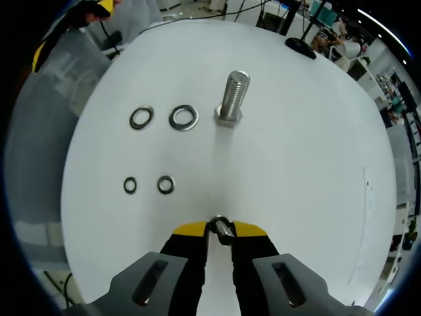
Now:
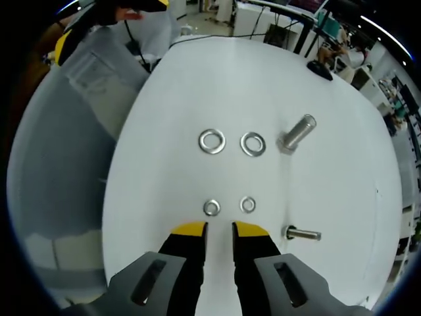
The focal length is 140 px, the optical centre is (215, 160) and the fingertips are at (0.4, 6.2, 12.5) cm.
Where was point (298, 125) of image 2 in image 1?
[227, 85]
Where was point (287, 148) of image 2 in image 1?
[227, 119]
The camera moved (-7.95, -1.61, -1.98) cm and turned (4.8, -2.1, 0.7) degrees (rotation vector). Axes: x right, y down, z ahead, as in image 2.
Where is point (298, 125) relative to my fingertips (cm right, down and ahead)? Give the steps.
Match in image 1: (227, 85)
Lens distortion: too large to triangulate
Depth: about 13.7 cm
Right of the camera: about 9.7 cm
Down from the camera: about -4.1 cm
Offset = (right, down, depth) - fingertips = (9.7, -4.1, 13.7) - (0.4, 6.2, 12.5) = (9.3, -10.3, 1.2) cm
Would the fingertips close on that exact spot? no
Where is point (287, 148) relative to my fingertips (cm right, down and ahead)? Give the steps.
Match in image 1: (227, 119)
Lens distortion: too large to triangulate
Depth: about 17.3 cm
Right of the camera: about 9.9 cm
Down from the camera: about -1.7 cm
Offset = (right, down, depth) - fingertips = (9.9, -1.7, 17.3) - (0.4, 6.2, 12.5) = (9.5, -7.9, 4.8) cm
Would the fingertips close on that exact spot? no
